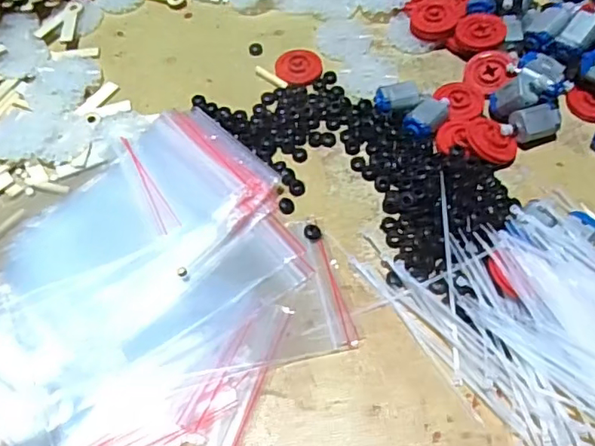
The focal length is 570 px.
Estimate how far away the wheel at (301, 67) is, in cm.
40.0
